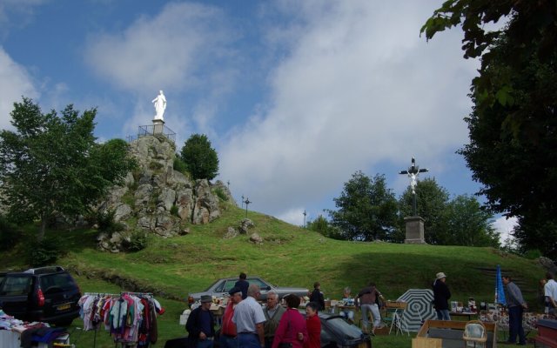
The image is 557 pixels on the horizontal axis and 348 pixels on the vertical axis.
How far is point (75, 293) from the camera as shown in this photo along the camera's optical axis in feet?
46.3

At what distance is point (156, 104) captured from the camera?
2173 inches

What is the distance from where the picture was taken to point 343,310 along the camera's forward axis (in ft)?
50.3

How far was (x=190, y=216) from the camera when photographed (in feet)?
125

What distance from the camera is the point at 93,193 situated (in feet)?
108

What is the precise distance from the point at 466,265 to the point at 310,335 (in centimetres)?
2087

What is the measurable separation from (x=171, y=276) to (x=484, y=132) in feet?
59.7

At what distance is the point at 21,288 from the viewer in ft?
43.9

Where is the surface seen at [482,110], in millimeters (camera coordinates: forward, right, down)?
(4688, 2137, -661)

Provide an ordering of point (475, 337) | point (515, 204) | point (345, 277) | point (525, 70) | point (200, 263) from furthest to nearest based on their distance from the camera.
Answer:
point (200, 263) → point (345, 277) → point (515, 204) → point (525, 70) → point (475, 337)

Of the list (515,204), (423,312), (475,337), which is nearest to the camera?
(475,337)

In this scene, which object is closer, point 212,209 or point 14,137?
point 14,137

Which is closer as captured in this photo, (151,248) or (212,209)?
(151,248)

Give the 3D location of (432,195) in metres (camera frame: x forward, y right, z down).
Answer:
(61.06, 20.96, 2.91)

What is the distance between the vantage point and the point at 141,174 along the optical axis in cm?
4288

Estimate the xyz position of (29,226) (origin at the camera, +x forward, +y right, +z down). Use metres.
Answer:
(37.78, -21.05, 4.44)

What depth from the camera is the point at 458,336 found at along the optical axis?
311 inches

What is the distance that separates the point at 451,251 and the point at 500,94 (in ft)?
88.4

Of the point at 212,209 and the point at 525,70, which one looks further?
the point at 212,209

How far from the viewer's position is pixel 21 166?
101 feet

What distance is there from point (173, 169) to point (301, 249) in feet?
66.4

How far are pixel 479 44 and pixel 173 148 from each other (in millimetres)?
50670

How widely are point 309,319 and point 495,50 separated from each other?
466 cm
